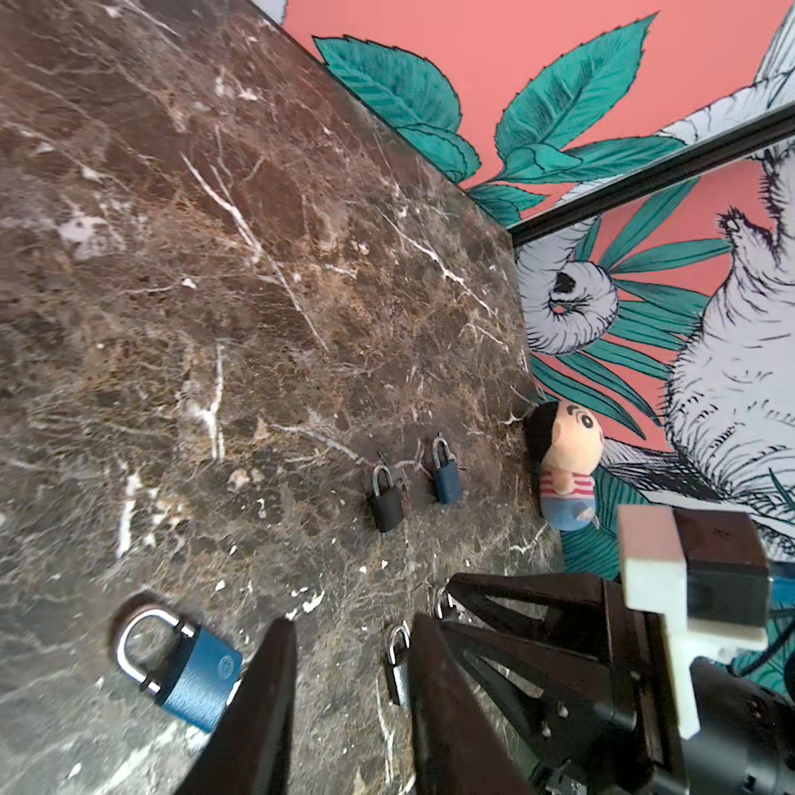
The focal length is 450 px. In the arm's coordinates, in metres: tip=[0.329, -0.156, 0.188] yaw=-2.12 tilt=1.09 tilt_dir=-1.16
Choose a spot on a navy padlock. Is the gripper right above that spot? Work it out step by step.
Navy padlock: at (193, 686)
Where the gripper would land: (54, 596)
Gap right in the image ≈ 0.068 m
Gap up in the image ≈ -0.043 m
Image right, in the arm's axes = (cos(yaw), sin(yaw)) = (cos(-2.12), sin(-2.12)) = (-0.522, -0.853)
Image up, in the arm's axes = (-sin(yaw), cos(yaw)) = (0.853, -0.522)
Move = gap right * image right + gap up * image up = 0.068 * (-0.522, -0.853) + (-0.043) * (0.853, -0.522) = (-0.072, -0.036) m
New position = tip + move = (0.329, -0.156) + (-0.072, -0.036) = (0.257, -0.192) m
Length of the move = sqrt((-0.072)^2 + (-0.036)^2) = 0.080 m
Lined up (within 0.02 m)? 0.080 >= 0.02, so no
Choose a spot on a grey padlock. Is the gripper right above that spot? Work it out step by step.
Grey padlock: at (391, 660)
Where the gripper would land: (54, 596)
Gap right in the image ≈ 0.248 m
Gap up in the image ≈ -0.058 m
Image right, in the arm's axes = (cos(yaw), sin(yaw)) = (cos(-2.12), sin(-2.12)) = (-0.522, -0.853)
Image up, in the arm's axes = (-sin(yaw), cos(yaw)) = (0.853, -0.522)
Move = gap right * image right + gap up * image up = 0.248 * (-0.522, -0.853) + (-0.058) * (0.853, -0.522) = (-0.179, -0.181) m
New position = tip + move = (0.329, -0.156) + (-0.179, -0.181) = (0.150, -0.337) m
Length of the move = sqrt((-0.179)^2 + (-0.181)^2) = 0.255 m
Lined up (within 0.02 m)? 0.255 >= 0.02, so no
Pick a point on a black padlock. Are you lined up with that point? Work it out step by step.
Black padlock: at (387, 503)
Where the gripper would land: (54, 596)
Gap right in the image ≈ 0.238 m
Gap up in the image ≈ 0.055 m
Image right, in the arm's axes = (cos(yaw), sin(yaw)) = (cos(-2.12), sin(-2.12)) = (-0.522, -0.853)
Image up, in the arm's axes = (-sin(yaw), cos(yaw)) = (0.853, -0.522)
Move = gap right * image right + gap up * image up = 0.238 * (-0.522, -0.853) + 0.055 * (0.853, -0.522) = (-0.077, -0.232) m
New position = tip + move = (0.329, -0.156) + (-0.077, -0.232) = (0.252, -0.388) m
Length of the move = sqrt((-0.077)^2 + (-0.232)^2) = 0.244 m
Lined up (within 0.02 m)? 0.244 >= 0.02, so no
